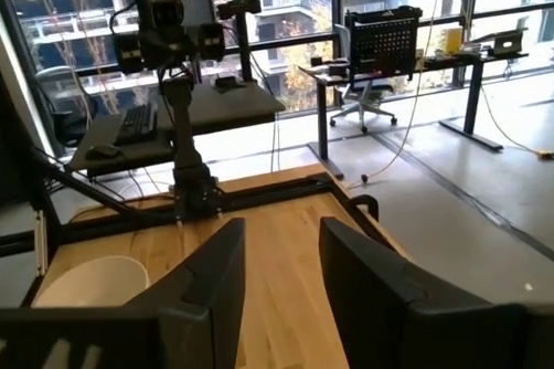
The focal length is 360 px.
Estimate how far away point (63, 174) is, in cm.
85.3
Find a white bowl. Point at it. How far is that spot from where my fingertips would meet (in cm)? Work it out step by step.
Where the fingertips would meet: pixel (286, 233), depth ≈ 10.9 cm
White bowl: pixel (107, 281), depth ≈ 52.8 cm
Ahead = object depth - fingertip depth = 52.8 - 10.9 = 41.9 cm
Right of the fingertips ≈ -22.4 cm
Down from the fingertips ≈ 14.3 cm
Total distance = sqrt(ahead^2 + right^2 + down^2) = sqrt(41.9^2 + (-22.4)^2 + 14.3^2) = 49.6 cm
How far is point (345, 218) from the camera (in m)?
0.88
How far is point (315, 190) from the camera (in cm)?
100.0
